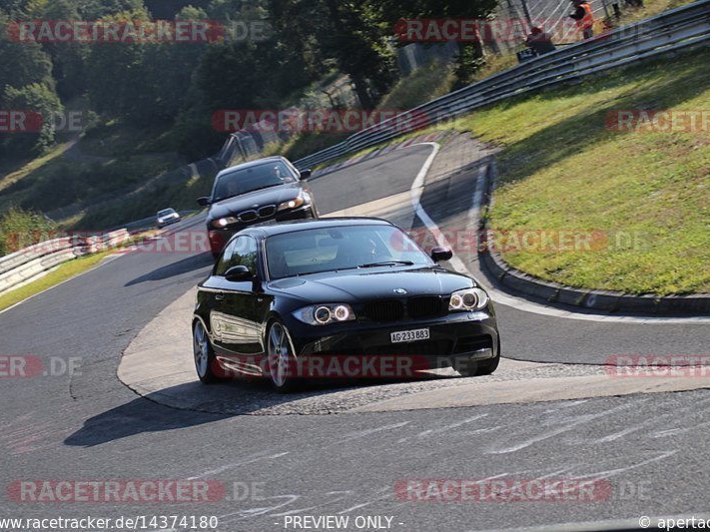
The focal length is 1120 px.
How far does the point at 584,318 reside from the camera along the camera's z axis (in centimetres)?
1149

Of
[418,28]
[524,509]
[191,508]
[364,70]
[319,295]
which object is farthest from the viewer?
[364,70]

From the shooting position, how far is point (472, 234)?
18.4 m

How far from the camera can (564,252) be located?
1474 centimetres

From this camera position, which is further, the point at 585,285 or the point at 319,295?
the point at 585,285

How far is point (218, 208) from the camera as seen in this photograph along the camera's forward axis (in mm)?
20434

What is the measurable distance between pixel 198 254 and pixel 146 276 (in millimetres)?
2260

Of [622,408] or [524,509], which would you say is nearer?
[524,509]

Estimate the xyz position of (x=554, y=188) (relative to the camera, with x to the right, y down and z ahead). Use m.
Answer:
(3.48, -1.36, 19.55)

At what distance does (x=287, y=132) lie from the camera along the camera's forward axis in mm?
62326

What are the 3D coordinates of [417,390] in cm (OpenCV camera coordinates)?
(45, 89, 797)

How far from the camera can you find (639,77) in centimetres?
2886

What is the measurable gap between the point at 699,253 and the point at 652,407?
6.62 meters

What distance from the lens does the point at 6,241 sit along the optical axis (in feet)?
151

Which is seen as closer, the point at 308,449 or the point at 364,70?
the point at 308,449

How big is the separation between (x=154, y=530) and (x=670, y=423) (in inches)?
103

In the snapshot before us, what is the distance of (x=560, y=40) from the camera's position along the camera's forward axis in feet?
146

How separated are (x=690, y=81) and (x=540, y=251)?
10.7 m

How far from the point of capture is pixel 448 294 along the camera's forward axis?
29.6ft

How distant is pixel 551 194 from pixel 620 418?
13558 millimetres

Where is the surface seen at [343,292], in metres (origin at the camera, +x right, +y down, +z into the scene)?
(-0.10, 0.21, 8.92)

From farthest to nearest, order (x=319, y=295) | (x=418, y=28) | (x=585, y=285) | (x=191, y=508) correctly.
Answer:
1. (x=418, y=28)
2. (x=585, y=285)
3. (x=319, y=295)
4. (x=191, y=508)

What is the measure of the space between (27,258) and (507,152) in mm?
16449
